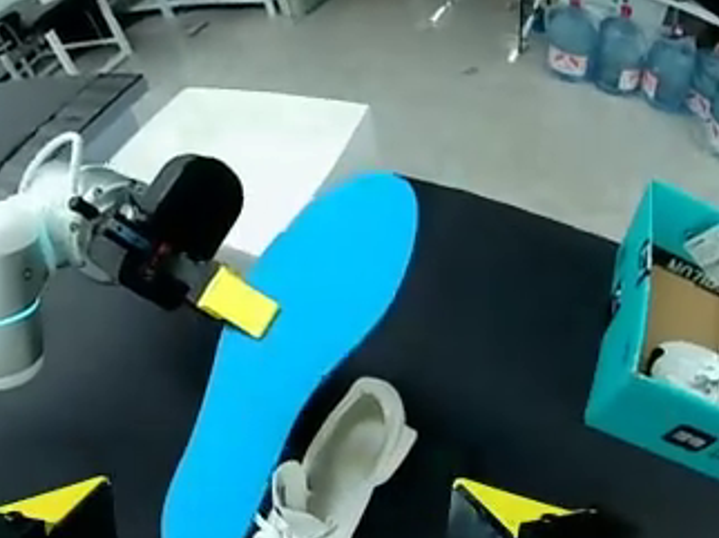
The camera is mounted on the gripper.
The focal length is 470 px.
pixel (445, 12) observed depth:
111.1 in
pixel of the insole:
(286, 358)
pixel (219, 400) observed depth:
9.5 in
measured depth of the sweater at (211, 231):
not in this picture
